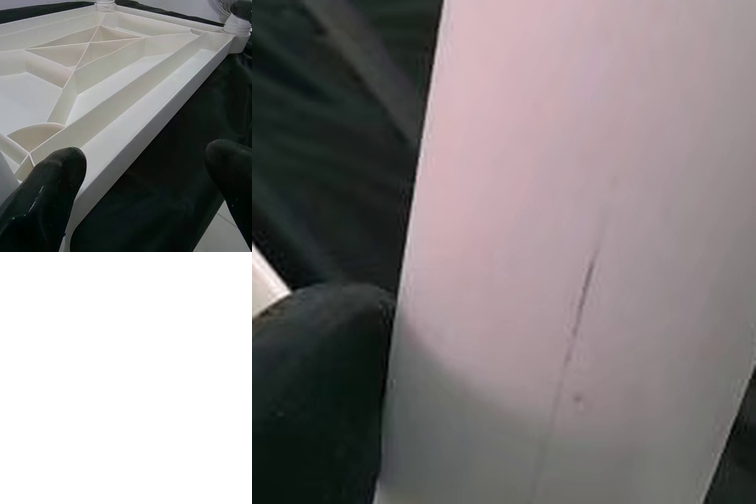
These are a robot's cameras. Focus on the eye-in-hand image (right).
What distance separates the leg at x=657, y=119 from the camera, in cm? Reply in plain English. The z-distance from the camera to the leg at x=657, y=119 is 7cm.
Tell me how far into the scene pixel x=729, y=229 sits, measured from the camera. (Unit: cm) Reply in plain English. The distance from the camera to pixel x=729, y=229 is 8cm.
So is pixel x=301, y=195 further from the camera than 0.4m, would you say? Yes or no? No
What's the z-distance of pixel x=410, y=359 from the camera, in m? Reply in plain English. Pixel x=410, y=359 has a depth from the camera of 0.09m.
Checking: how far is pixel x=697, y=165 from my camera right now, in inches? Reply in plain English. The depth of pixel x=697, y=165 is 3in.
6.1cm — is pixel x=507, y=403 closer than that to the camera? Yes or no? No
